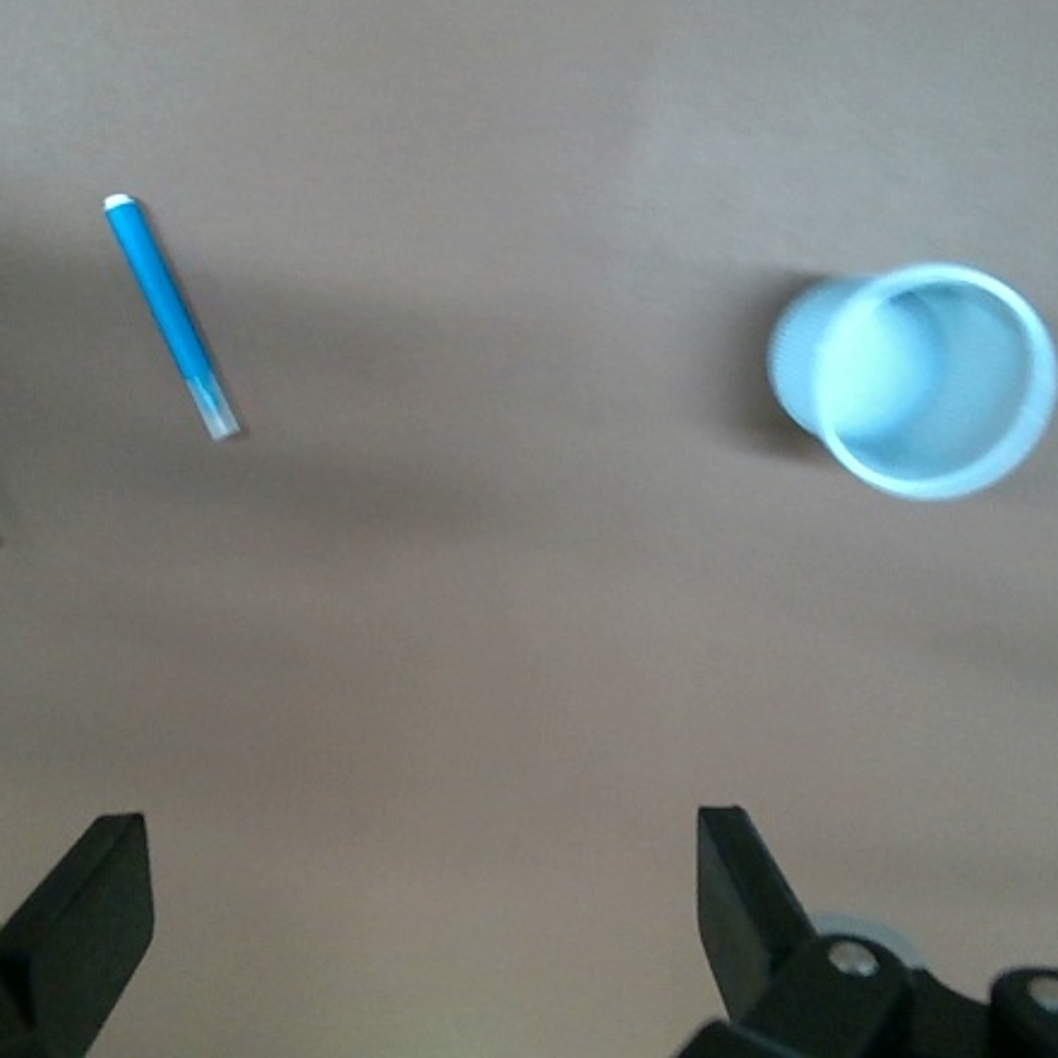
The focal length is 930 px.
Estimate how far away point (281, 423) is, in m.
0.488
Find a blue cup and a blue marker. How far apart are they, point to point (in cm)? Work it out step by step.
Blue cup: at (920, 368), depth ≈ 43.2 cm
Blue marker: at (125, 217), depth ≈ 45.3 cm
Difference in the image plane ≈ 38.7 cm
Depth difference = 45.3 − 43.2 = 2.1 cm
Distance = √(difference in the image plane² + depth difference²) = √(38.7² + 2.1²) = 38.8 cm
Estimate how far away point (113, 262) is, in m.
0.476
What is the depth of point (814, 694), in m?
0.492
